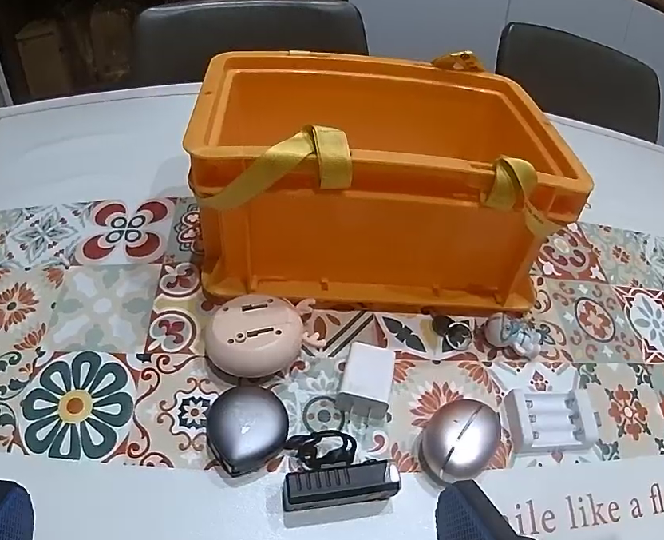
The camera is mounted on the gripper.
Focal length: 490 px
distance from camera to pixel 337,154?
Around 300 mm.

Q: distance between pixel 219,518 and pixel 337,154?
Around 240 mm.

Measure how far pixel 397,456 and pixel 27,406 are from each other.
Around 278 mm.

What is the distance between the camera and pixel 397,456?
Around 321 mm.

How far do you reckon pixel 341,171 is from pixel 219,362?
Around 153 mm.

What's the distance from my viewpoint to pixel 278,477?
Around 301 mm.

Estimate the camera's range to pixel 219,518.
Around 276 mm.

